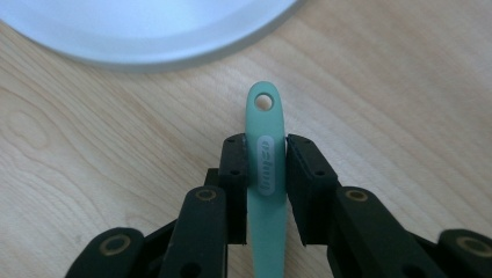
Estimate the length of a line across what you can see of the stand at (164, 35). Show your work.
Physical span: about 11.1 cm
Opposite edges: (23, 35), (263, 35)
Span in pixels = 263 - 23 = 240 px
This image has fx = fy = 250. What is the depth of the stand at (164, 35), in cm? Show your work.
Depth = focal length * physical span / span in pixels = 250 * 11.1 / 240 = 11.6 cm
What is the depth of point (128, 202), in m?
0.12
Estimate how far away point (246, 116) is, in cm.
9.8
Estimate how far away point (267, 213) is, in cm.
9.6
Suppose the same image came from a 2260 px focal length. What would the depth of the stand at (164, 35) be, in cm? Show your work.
Depth = focal length * physical span / span in pixels = 2260 * 11.1 / 240 = 104.5 cm
